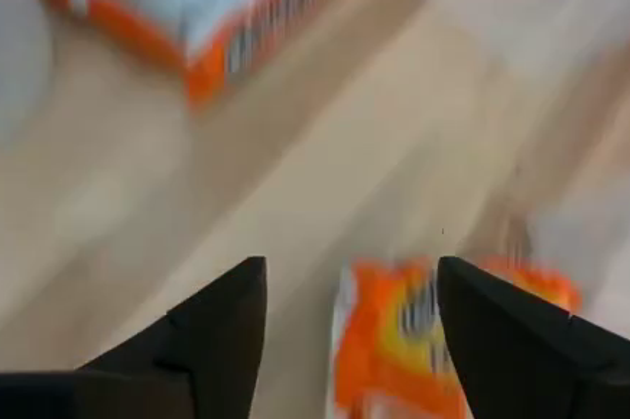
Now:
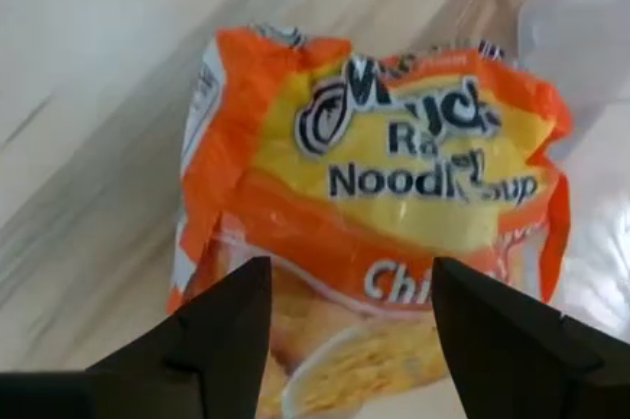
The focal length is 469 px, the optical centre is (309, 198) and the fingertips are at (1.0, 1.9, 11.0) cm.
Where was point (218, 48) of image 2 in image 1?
[353, 278]
